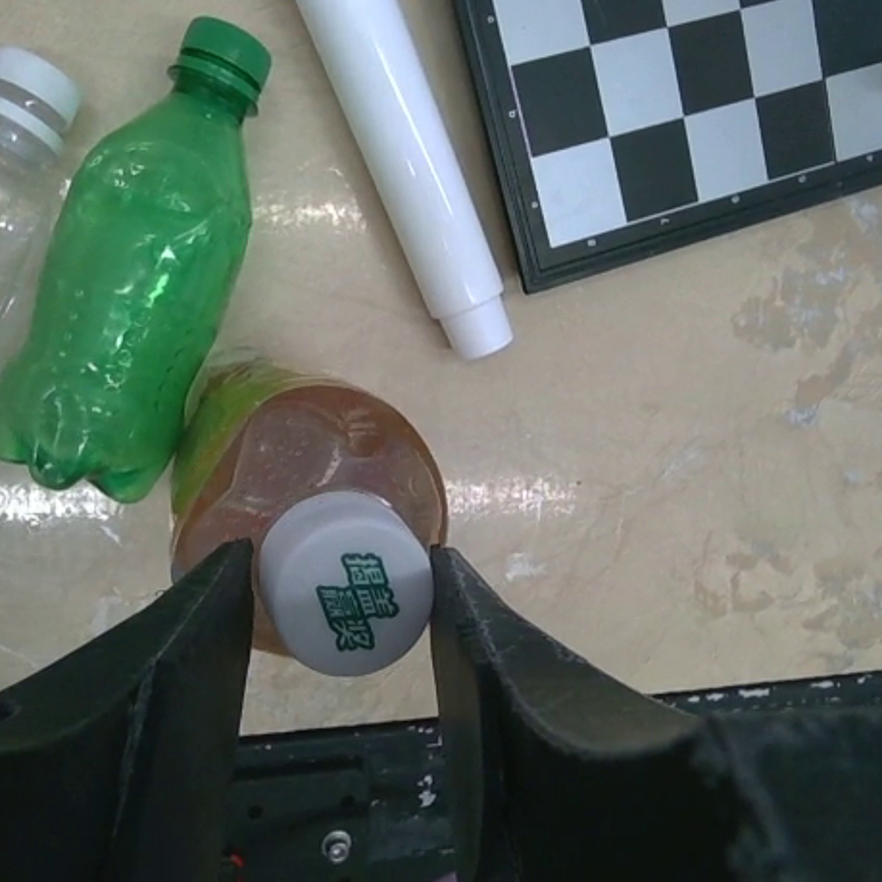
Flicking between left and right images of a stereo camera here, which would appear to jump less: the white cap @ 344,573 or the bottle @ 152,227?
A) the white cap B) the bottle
B
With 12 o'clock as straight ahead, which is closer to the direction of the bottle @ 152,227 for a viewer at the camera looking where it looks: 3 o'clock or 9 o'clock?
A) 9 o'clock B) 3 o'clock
A
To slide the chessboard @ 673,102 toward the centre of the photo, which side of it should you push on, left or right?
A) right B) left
A
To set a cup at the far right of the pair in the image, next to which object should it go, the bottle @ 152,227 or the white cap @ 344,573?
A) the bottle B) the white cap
B
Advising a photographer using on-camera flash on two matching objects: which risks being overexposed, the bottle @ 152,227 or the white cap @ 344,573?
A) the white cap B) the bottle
A
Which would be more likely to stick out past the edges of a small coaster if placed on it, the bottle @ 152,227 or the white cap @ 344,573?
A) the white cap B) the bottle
B
